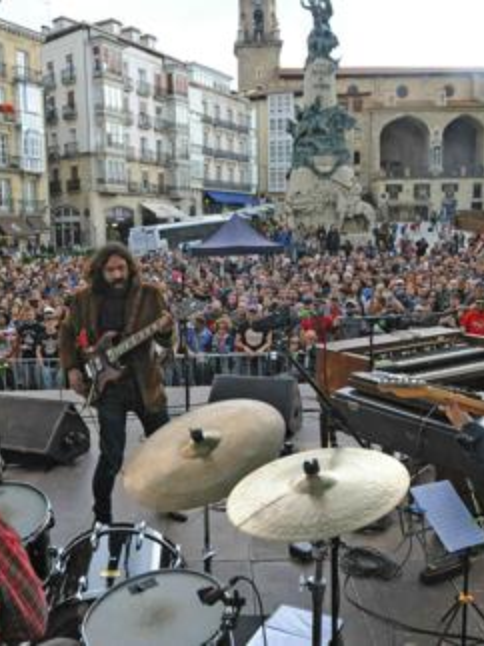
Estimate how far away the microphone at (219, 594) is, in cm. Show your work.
Edge pixels: (196, 595), (237, 594)
Actual span across the view ≈ 14.7 cm
Span in the image = √((237 − 196)² + (595 − 594)²) = 41 px
Focal length ≈ 730 px
Distance from the camera = focal length × actual span / span in the image = 730 × 14.7 / 41 = 261.7 cm
